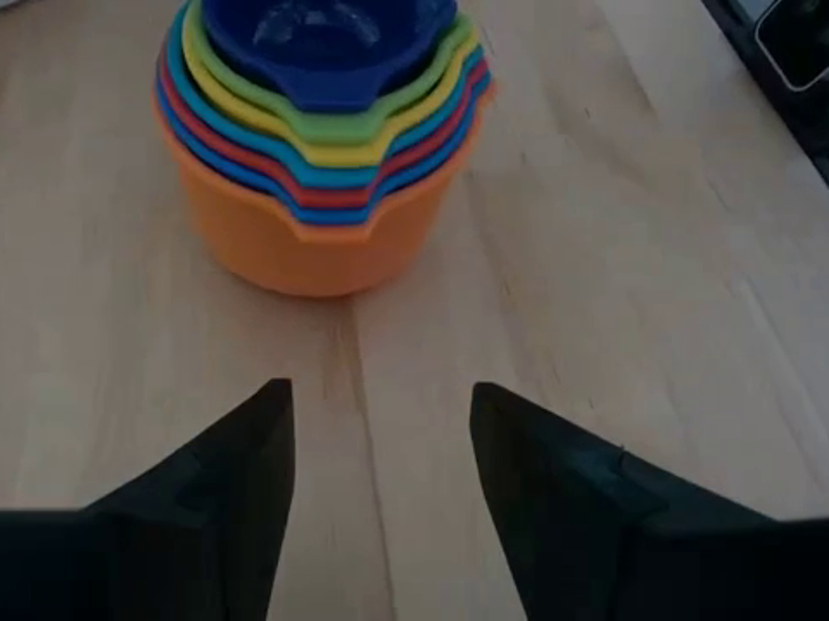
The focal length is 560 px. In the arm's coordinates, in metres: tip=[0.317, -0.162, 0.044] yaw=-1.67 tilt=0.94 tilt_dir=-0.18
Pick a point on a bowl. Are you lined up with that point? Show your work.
Bowl: at (337, 156)
Where the gripper would land if it went straight down: (362, 487)
Offset right in the image: about -0.014 m
Offset up in the image: about 0.048 m
Image right, in the arm's axes = (cos(yaw), sin(yaw)) = (cos(-1.67), sin(-1.67)) = (-0.099, -0.995)
Image up, in the arm's axes = (-sin(yaw), cos(yaw)) = (0.995, -0.099)
Move = offset right * image right + offset up * image up = -0.014 * (-0.099, -0.995) + 0.048 * (0.995, -0.099) = (0.049, 0.009) m
Goal = tip + move = (0.317, -0.162) + (0.049, 0.009) = (0.366, -0.153) m
Distance to move = sqrt(0.049^2 + 0.009^2) = 0.050 m
Lined up (within 0.02 m)? 0.050 >= 0.02, so no
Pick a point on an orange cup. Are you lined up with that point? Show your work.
Orange cup: at (303, 259)
Where the gripper would land if it went straight down: (362, 487)
Offset right in the image: about -0.020 m
Offset up in the image: about 0.049 m
Image right, in the arm's axes = (cos(yaw), sin(yaw)) = (cos(-1.67), sin(-1.67)) = (-0.099, -0.995)
Image up, in the arm's axes = (-sin(yaw), cos(yaw)) = (0.995, -0.099)
Move = offset right * image right + offset up * image up = -0.020 * (-0.099, -0.995) + 0.049 * (0.995, -0.099) = (0.051, 0.015) m
Goal = tip + move = (0.317, -0.162) + (0.051, 0.015) = (0.368, -0.147) m
Distance to move = sqrt(0.051^2 + 0.015^2) = 0.053 m
Lined up (within 0.02 m)? 0.053 >= 0.02, so no
